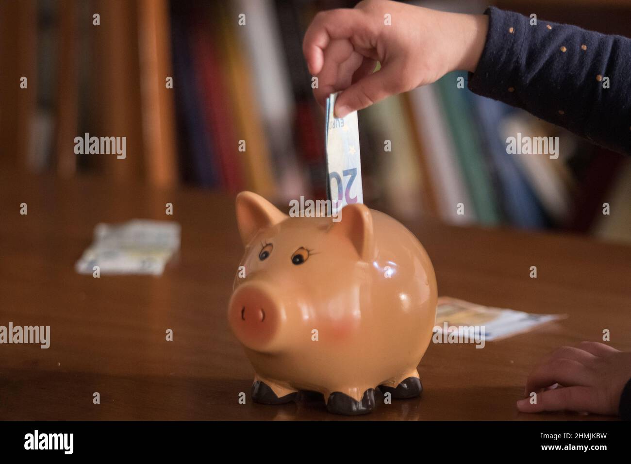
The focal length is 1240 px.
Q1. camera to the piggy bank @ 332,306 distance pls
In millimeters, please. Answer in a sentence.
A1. In this image, the depth of the piggy bank @ 332,306 is roughly 550 mm.

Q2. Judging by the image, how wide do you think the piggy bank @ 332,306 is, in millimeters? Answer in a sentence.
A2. The width across the piggy bank @ 332,306 works out to 115 mm.

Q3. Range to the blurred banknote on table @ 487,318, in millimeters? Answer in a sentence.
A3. The blurred banknote on table @ 487,318 has a depth from the camera of 720 mm.

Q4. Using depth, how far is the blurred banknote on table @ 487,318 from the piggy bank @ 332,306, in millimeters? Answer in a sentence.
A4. The blurred banknote on table @ 487,318 and the piggy bank @ 332,306 are 194 mm apart.

